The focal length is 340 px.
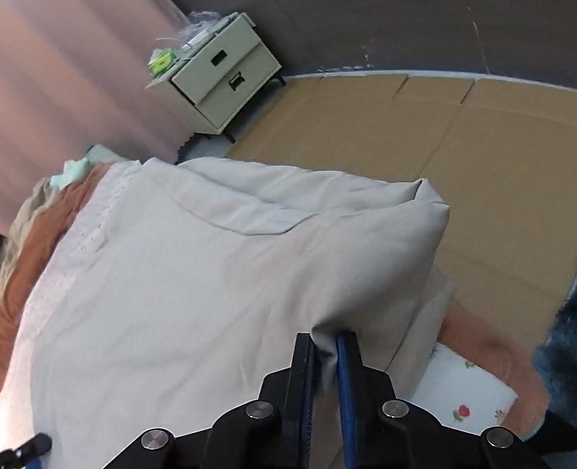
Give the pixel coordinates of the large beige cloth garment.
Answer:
(186, 274)

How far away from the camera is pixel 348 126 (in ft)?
3.286

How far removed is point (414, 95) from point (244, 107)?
2.645ft

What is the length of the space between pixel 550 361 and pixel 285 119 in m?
1.170

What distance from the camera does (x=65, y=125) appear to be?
129.7 centimetres

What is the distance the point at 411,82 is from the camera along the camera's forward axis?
3.149 feet

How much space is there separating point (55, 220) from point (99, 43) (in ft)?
3.314

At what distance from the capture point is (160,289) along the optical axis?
0.208 m

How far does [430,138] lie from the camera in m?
0.778

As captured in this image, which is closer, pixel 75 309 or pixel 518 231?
pixel 75 309

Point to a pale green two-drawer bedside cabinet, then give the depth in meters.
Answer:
(222, 75), 1.263 meters

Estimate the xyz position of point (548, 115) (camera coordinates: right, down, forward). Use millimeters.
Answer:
(602, -297, 595)

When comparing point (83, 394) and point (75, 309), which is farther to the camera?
point (75, 309)

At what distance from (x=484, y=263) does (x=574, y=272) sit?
0.565 feet

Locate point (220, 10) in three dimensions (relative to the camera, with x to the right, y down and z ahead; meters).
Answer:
(-0.343, -1.051, 1.322)

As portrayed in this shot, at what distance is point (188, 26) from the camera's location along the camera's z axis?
1.373 metres

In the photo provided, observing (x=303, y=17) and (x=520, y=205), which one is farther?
(x=303, y=17)

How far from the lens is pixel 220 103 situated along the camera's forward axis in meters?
1.307

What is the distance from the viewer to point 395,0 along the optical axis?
78.4cm
